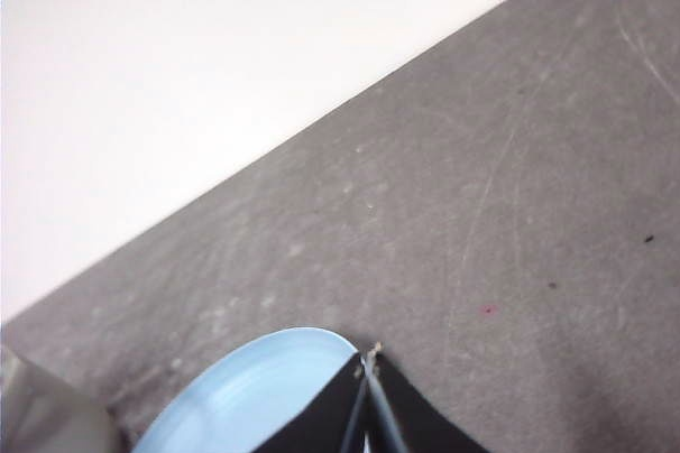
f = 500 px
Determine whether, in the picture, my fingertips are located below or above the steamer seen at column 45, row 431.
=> Above.
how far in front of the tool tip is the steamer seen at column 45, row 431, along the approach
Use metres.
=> ~0.132 metres.
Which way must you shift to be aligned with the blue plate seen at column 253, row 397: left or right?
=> Left.
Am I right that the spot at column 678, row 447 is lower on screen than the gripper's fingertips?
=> Yes.
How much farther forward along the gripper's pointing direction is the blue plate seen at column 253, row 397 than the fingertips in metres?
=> ~0.174 metres.
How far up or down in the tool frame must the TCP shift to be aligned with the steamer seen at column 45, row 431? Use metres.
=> Down by 0.128 metres.
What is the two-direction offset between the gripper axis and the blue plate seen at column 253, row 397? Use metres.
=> Left by 0.078 metres, down by 0.135 metres.
